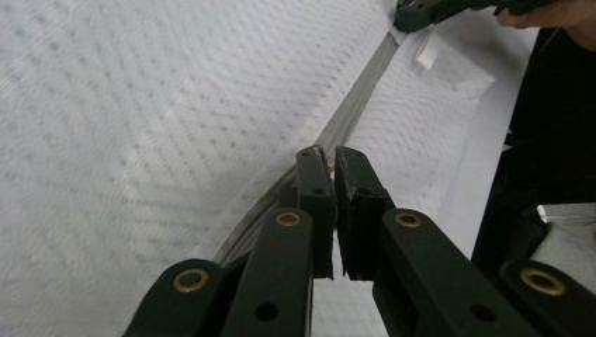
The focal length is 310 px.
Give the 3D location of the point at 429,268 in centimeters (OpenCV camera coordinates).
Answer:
(2.4, 1.8, 5.5)

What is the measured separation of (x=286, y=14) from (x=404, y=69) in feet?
0.268

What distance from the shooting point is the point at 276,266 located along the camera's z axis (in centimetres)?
5.7

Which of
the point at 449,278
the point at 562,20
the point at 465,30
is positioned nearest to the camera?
the point at 449,278

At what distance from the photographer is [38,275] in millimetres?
88

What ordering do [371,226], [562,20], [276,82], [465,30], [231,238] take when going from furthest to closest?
1. [465,30]
2. [562,20]
3. [276,82]
4. [231,238]
5. [371,226]

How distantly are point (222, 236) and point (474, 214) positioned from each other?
17.3 centimetres

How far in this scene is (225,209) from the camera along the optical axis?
118mm

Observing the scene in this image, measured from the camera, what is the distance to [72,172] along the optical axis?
0.096 meters

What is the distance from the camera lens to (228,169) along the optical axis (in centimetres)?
12.1

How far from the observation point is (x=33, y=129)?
9.2 cm

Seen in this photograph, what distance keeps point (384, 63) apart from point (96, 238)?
0.167m

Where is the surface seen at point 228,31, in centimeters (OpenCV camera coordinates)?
(-3.0, -6.1, 13.5)

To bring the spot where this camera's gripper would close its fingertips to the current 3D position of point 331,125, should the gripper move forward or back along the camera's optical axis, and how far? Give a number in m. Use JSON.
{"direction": "forward", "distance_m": 0.037}

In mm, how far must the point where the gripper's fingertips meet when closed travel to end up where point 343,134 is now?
50

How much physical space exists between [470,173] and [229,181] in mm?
171

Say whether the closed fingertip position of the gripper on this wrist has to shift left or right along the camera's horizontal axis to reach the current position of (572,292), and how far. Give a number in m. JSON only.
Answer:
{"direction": "right", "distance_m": 0.037}

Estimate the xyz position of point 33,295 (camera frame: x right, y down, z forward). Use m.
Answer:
(-0.075, 0.037, 0.086)

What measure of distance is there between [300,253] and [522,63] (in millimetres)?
327

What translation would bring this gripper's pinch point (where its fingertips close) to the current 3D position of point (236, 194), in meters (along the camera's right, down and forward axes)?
(-0.034, 0.004, 0.009)

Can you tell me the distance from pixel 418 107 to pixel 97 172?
0.554ft

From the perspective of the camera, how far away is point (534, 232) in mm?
272

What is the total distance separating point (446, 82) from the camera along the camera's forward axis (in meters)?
0.194

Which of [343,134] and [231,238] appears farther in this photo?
[343,134]

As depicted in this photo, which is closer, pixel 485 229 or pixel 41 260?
pixel 41 260

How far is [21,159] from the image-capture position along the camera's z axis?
89 mm

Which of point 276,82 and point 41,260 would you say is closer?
point 41,260
